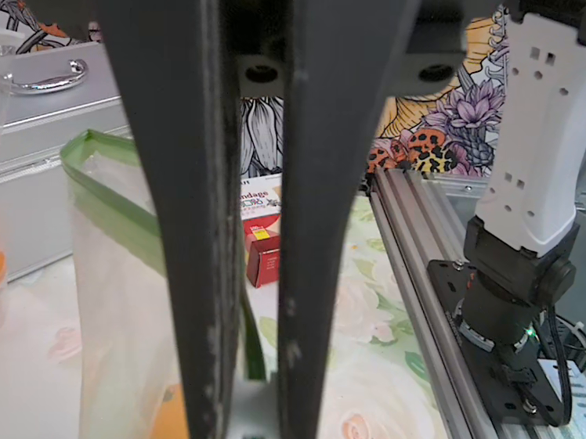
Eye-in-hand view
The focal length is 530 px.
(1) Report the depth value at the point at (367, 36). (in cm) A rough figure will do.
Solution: 8 cm
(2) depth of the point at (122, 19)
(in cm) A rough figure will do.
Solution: 7 cm
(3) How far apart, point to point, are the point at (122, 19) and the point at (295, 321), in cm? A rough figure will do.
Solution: 5 cm
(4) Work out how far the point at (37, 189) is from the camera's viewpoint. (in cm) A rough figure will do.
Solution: 49 cm
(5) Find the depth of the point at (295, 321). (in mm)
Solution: 86 mm
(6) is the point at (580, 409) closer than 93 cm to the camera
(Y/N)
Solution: Y
